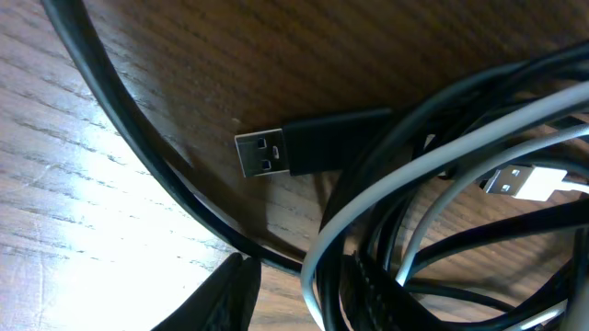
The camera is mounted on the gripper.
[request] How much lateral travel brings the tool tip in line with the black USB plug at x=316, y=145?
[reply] 0.6 centimeters right
